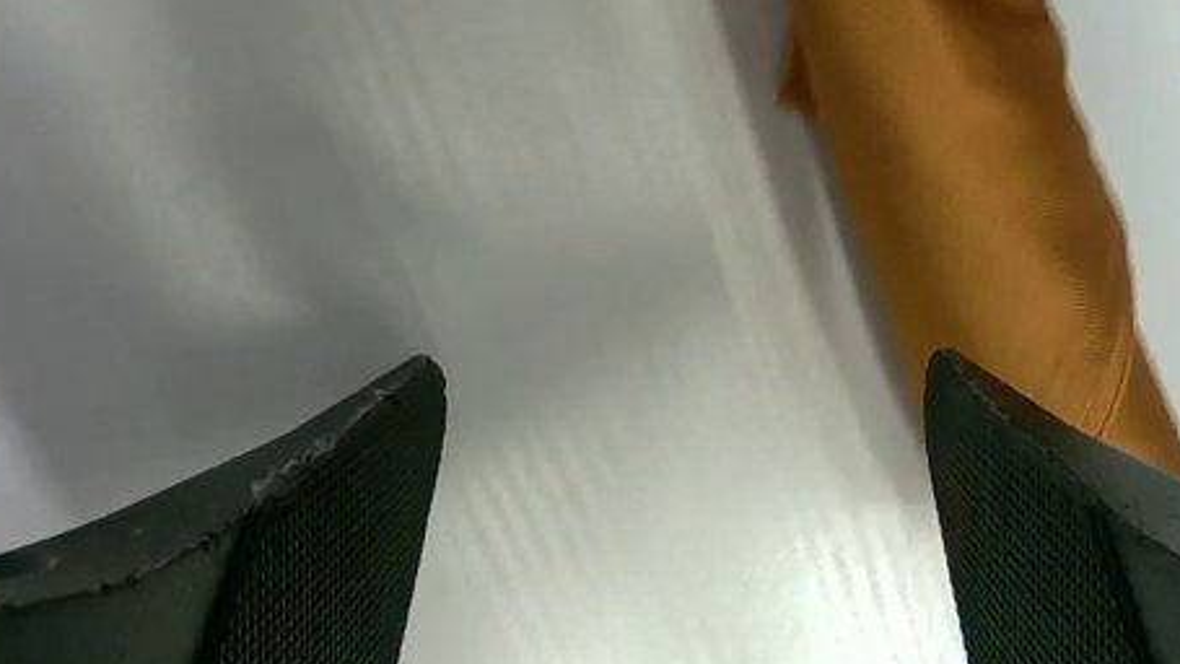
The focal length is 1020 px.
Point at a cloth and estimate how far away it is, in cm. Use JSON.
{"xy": [924, 68], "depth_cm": 16.2}
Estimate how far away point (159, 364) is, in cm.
13.2
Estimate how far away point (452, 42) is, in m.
0.146
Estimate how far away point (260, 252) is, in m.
0.137
